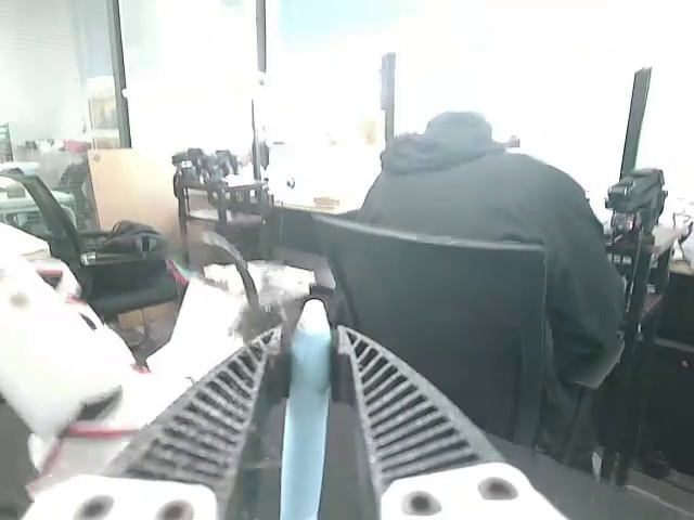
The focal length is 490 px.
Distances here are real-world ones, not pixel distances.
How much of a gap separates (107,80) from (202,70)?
1.854 feet

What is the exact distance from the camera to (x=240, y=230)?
2.35 meters

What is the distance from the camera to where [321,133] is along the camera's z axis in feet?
10.37

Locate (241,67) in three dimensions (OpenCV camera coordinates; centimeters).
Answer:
(-65.4, -122.7, 324.1)

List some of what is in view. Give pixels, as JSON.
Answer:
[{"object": "pen", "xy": [306, 402]}]

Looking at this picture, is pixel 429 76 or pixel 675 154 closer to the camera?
pixel 675 154

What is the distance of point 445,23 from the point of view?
98.89 inches

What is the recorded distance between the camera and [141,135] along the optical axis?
2898mm

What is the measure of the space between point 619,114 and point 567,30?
17.25 inches

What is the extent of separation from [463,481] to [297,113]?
3.33 m

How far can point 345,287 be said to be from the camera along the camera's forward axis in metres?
0.97

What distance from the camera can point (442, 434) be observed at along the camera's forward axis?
0.09 m

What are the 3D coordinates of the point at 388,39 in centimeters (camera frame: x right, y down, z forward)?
(26.6, -119.6, 274.5)

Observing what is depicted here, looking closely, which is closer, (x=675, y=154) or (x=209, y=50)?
(x=675, y=154)

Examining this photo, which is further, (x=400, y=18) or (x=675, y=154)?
(x=400, y=18)

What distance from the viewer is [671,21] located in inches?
72.24

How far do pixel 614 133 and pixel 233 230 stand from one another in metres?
1.71

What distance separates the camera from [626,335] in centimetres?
117.2
